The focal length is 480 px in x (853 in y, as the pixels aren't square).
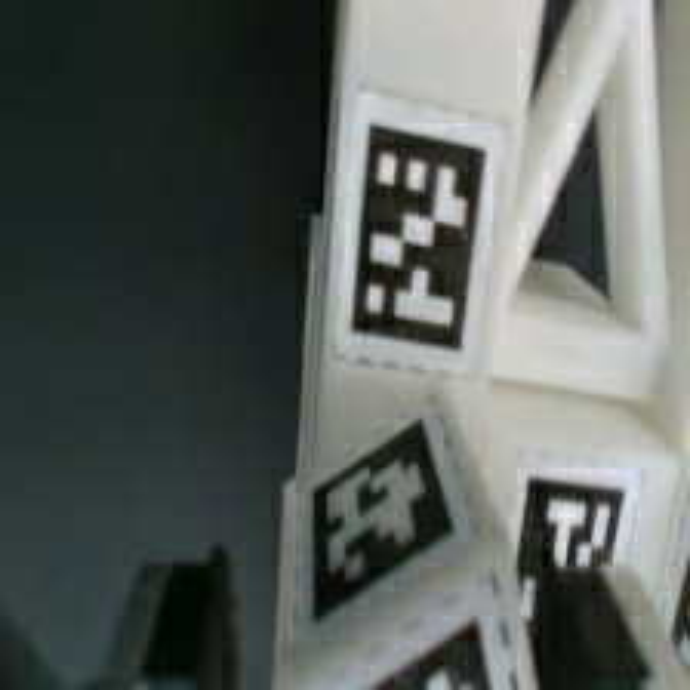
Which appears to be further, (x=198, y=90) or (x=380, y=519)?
(x=198, y=90)

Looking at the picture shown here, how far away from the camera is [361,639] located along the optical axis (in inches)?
2.39

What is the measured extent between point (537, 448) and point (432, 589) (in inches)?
1.68

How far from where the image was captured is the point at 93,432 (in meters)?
0.19

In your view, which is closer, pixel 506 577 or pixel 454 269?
pixel 506 577

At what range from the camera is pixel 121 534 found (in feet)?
0.64

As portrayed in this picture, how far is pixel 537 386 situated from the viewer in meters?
0.10

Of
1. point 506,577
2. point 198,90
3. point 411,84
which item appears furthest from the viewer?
point 198,90

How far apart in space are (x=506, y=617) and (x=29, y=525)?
0.642 feet

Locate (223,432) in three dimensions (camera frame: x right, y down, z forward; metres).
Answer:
(-0.050, 0.021, 0.192)

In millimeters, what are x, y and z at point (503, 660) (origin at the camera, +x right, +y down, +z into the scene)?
(20, 23, 62)

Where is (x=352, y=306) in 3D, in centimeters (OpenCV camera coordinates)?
(0.1, -0.3, 8.8)

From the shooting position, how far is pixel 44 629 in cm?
20.0

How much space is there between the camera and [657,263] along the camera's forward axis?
10.3cm

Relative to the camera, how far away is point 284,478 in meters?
0.20

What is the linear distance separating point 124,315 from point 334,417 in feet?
0.39

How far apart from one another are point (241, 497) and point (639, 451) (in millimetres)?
145

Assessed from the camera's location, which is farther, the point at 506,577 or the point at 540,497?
the point at 540,497

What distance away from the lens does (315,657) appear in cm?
6.1

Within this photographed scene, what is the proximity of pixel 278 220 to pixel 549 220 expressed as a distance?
0.338 feet

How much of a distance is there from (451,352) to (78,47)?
142 millimetres

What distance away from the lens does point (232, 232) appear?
178mm

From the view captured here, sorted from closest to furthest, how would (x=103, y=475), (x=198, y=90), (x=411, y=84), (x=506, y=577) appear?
(x=506, y=577)
(x=411, y=84)
(x=198, y=90)
(x=103, y=475)
